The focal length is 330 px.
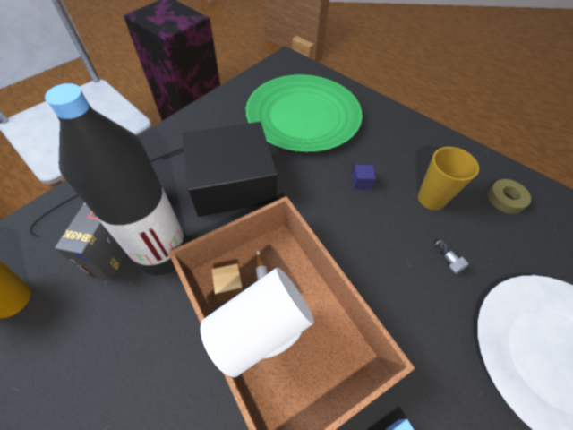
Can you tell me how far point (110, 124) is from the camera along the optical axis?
336 millimetres

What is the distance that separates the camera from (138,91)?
83.27 inches

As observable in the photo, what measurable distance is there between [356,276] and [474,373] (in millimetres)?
209

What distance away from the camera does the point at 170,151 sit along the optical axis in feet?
2.24

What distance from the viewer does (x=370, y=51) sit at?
8.048 ft

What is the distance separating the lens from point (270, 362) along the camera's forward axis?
0.46 metres

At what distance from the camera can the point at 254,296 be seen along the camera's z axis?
1.167ft

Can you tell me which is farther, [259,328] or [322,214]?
[322,214]

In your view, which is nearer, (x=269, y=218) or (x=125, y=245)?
(x=125, y=245)

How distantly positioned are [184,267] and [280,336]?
233 mm

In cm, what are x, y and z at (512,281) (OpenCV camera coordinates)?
(36.2, 10.7, 52.4)

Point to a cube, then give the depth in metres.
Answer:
(363,176), 0.614 metres

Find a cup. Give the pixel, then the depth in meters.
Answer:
[442, 184], 0.551 meters

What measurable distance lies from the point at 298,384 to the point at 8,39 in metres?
1.46

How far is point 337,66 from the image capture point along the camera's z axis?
2.33 meters

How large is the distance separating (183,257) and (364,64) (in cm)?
230.9

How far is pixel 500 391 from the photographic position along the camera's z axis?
0.44 m

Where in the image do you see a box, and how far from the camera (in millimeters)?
(229, 168), 554 millimeters

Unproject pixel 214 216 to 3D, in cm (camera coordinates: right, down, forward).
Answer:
(-13.2, 0.2, 59.8)

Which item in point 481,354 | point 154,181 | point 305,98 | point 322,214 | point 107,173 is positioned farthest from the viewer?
point 305,98
